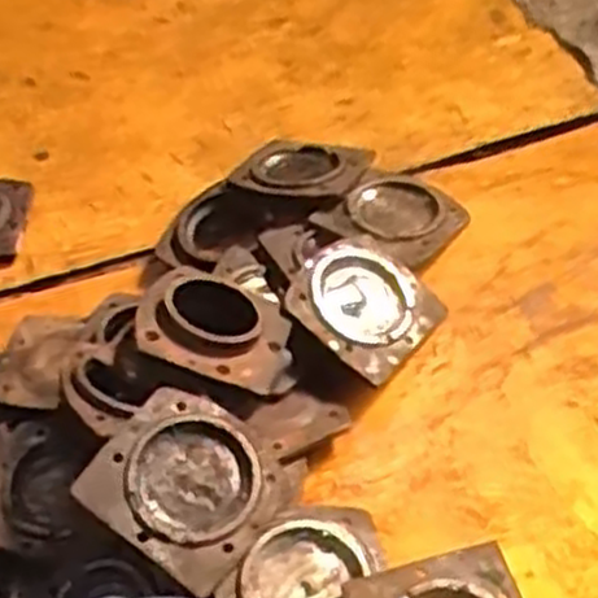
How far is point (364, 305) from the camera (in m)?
1.186
